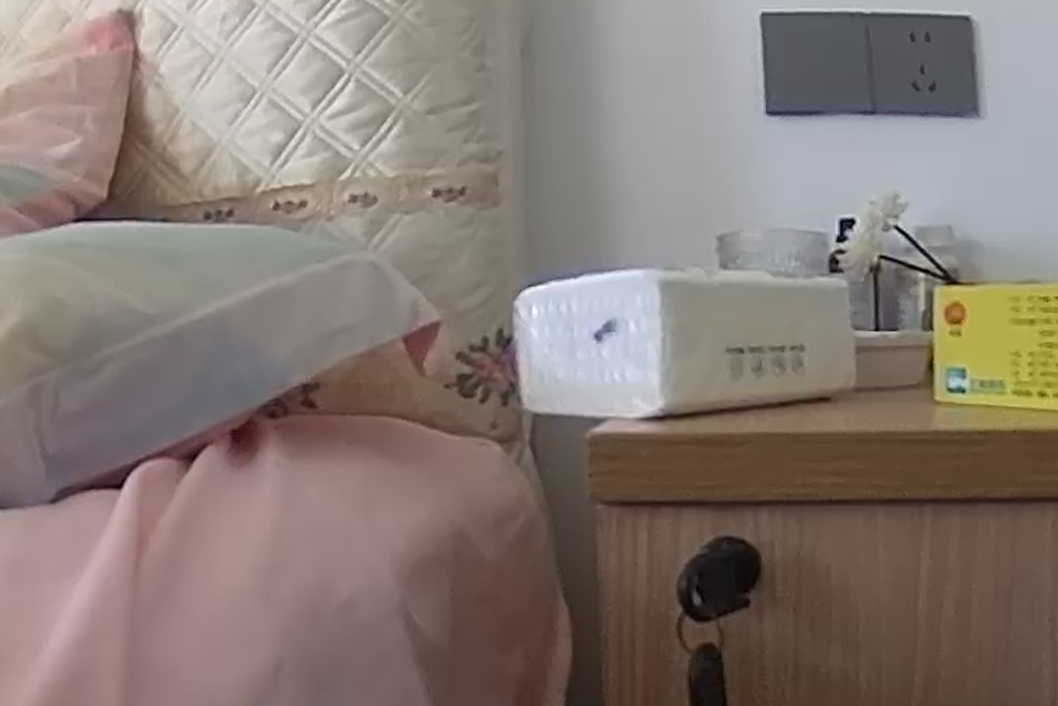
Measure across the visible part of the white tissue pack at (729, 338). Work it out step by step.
Real span ≈ 15.4 cm
Edge pixels: (515, 351), (852, 332)
Span in the image = √((852 − 515)² + (351 − 332)²) = 338 px
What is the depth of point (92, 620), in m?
0.234
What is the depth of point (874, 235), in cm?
67.7
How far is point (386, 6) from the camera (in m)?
0.639
